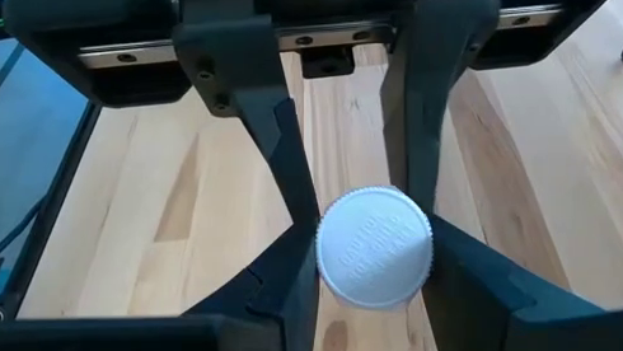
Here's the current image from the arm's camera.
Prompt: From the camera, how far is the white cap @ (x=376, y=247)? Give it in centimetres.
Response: 9.2 centimetres

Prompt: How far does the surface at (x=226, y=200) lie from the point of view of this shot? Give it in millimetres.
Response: 354 millimetres

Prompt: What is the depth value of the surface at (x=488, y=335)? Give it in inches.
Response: 2.5 inches

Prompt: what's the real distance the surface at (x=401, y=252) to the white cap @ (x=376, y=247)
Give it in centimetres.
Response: 0.5 centimetres

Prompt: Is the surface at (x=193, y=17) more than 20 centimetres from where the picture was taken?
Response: No

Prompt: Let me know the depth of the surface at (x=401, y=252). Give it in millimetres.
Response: 91 millimetres

